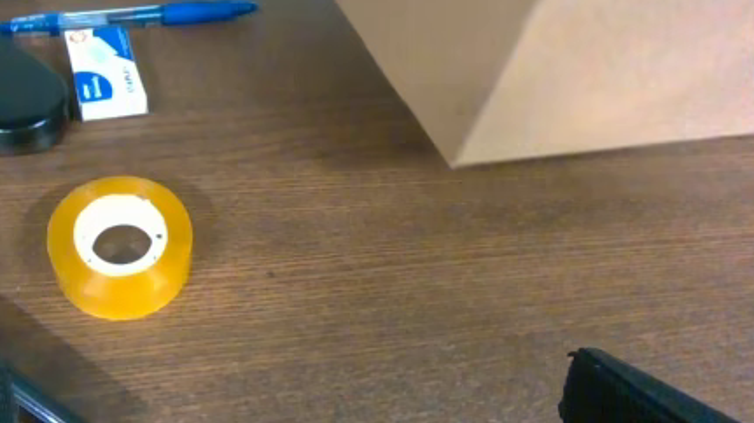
Between the tape roll at <121, 291> and the blue pen at <182, 13>, which is nearer the lens?
The tape roll.
What's the actual width across the tape roll at <121, 291>, in cm?
5.3 centimetres.
So how far away from us is the box at <109, 90> in this picture, in cm?
26.7 centimetres.
What width must the gripper clear to close on the box at <109, 90>, in cm?
2.9 centimetres.
